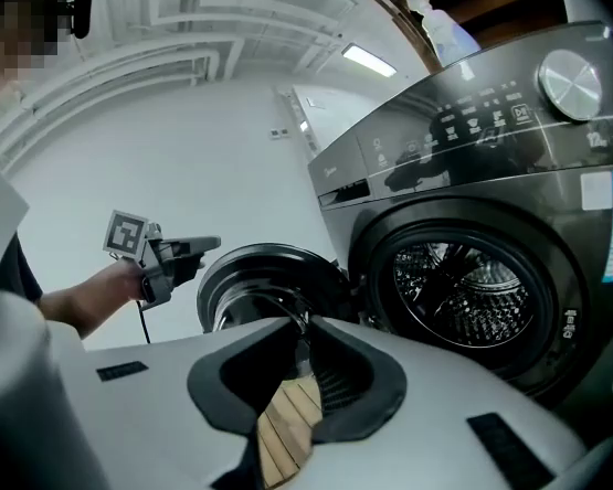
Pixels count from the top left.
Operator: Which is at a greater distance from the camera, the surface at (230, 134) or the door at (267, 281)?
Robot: the surface at (230, 134)
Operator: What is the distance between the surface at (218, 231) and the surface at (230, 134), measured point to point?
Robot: 85.0 centimeters
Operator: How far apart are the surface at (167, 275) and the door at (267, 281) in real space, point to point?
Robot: 21.4 centimeters
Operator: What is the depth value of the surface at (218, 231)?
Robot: 118.4 centimeters
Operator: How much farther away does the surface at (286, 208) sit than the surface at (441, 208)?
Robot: 130.2 centimeters
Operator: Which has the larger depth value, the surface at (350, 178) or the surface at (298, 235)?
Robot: the surface at (298, 235)
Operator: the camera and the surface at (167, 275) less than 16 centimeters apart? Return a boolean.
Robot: false
